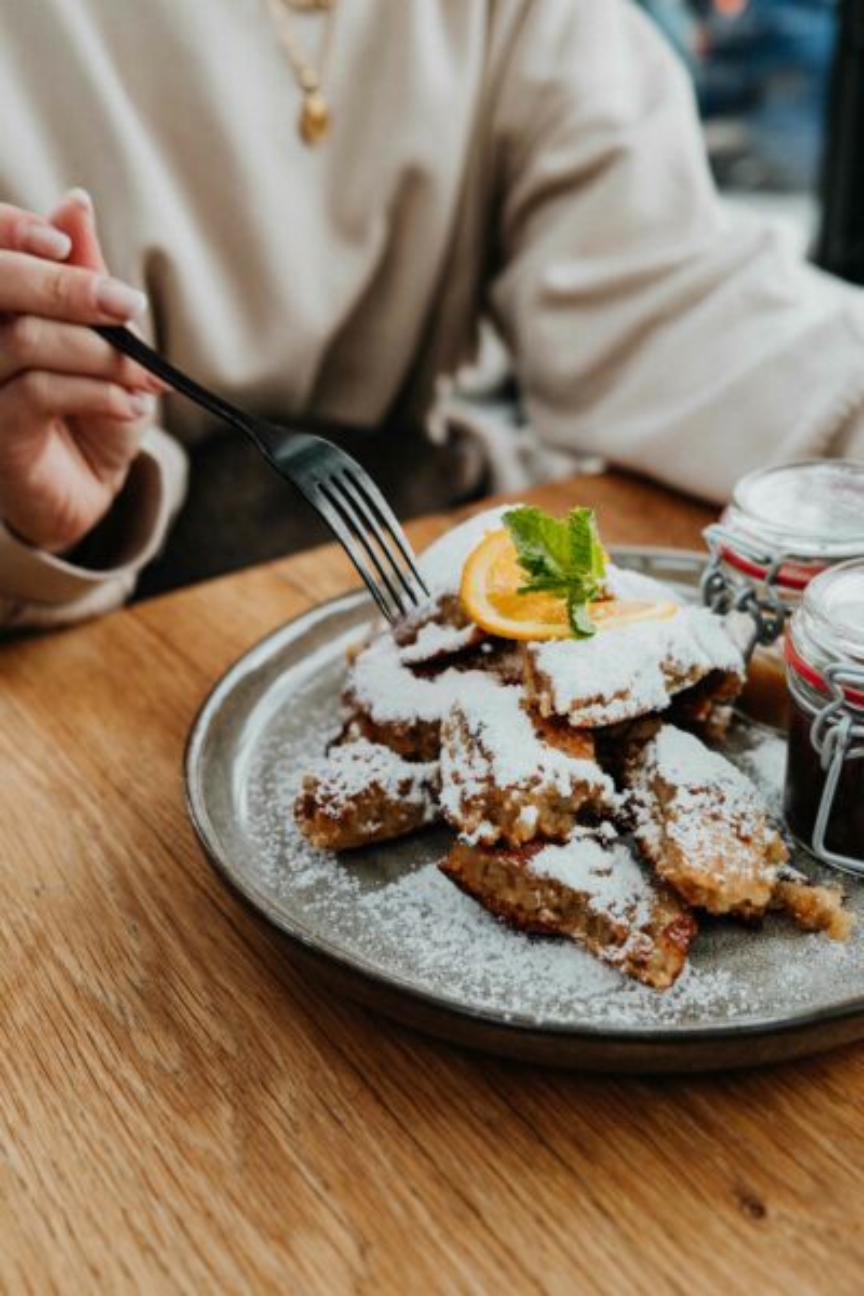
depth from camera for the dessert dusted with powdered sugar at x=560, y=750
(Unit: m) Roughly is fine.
It's about 0.59 m away.

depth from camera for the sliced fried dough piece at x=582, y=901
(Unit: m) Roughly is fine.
It's about 0.56 m away.

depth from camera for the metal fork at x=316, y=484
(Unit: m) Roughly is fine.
It's about 0.69 m away.

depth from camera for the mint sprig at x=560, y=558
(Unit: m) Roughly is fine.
It's about 0.61 m away.

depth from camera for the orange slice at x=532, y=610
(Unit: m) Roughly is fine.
It's about 0.62 m away.

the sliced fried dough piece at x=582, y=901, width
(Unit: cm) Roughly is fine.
Best guess: 3 cm.

